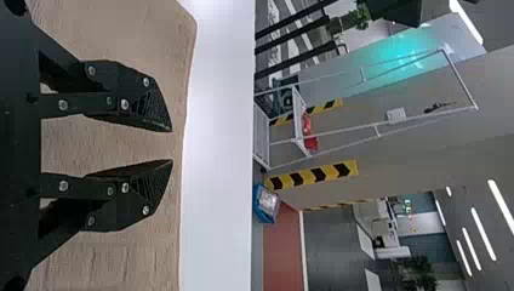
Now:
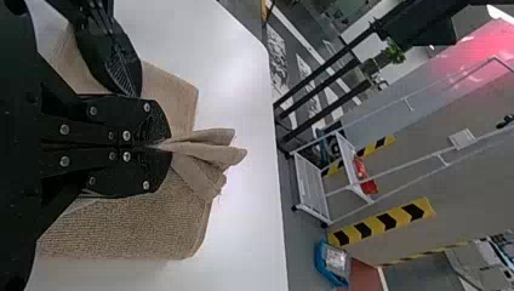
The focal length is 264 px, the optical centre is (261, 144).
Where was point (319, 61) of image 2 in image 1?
[289, 8]
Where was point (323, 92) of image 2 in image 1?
[286, 43]
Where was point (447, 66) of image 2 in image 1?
[402, 47]
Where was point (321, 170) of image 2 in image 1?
[270, 119]
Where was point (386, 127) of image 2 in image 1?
[337, 91]
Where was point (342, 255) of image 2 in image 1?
[274, 197]
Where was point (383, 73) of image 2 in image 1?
[345, 36]
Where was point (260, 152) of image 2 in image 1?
[240, 96]
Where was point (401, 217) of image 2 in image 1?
[331, 173]
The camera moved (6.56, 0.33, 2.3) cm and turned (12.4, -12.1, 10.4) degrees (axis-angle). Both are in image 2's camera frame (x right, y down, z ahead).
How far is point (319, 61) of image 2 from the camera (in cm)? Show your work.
Match in image 1: (289, 8)
Lens distortion: small
Without the rotation = (289, 8) rotated by (-12.4, 12.1, -10.4) degrees = (323, 63)
Parallax in x = 323 - 319 = 4 px, too small to triangulate
Depth ≈ 536.7 cm
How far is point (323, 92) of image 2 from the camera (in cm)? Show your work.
Match in image 1: (286, 43)
Lens distortion: small
Without the rotation = (286, 43) rotated by (-12.4, 12.1, -10.4) degrees = (327, 94)
Parallax in x = 327 - 323 = 4 px, too small to triangulate
Depth ≈ 437.7 cm
